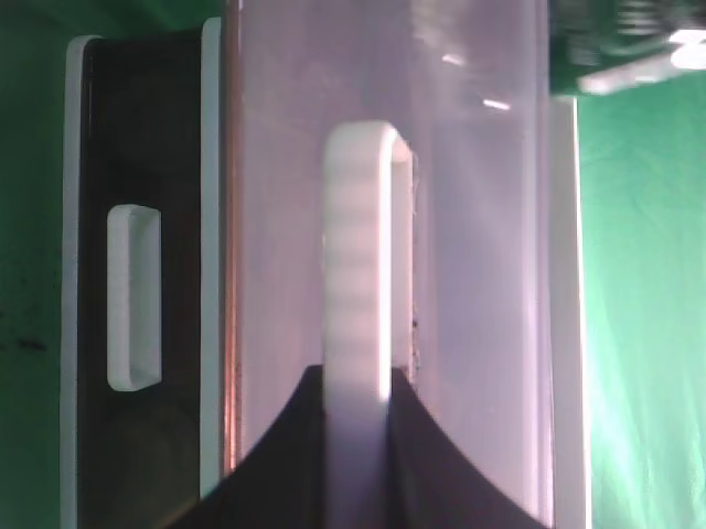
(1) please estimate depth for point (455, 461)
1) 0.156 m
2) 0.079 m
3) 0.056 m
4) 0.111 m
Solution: 2
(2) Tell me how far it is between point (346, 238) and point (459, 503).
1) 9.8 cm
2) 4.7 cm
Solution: 2
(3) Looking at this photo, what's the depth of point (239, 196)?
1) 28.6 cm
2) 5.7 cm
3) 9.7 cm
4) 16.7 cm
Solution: 1
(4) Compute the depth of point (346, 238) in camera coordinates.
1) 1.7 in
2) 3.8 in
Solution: 2
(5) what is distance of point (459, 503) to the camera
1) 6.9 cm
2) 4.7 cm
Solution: 1
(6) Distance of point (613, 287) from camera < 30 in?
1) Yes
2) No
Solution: 1
